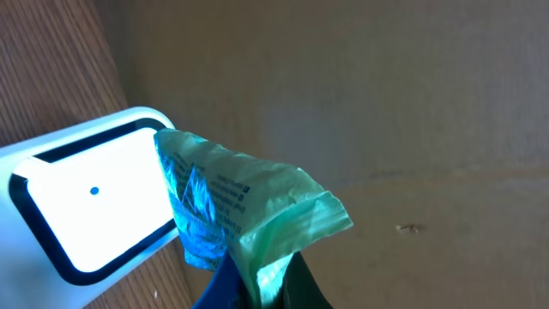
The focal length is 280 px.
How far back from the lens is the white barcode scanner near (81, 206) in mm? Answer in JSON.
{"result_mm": 141}
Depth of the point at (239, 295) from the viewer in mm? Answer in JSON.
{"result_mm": 63}
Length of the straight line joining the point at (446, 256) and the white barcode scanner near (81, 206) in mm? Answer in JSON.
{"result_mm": 241}
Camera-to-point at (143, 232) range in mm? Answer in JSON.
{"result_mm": 164}
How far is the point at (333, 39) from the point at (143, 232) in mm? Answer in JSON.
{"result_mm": 182}
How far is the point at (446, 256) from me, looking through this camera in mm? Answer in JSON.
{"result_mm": 205}
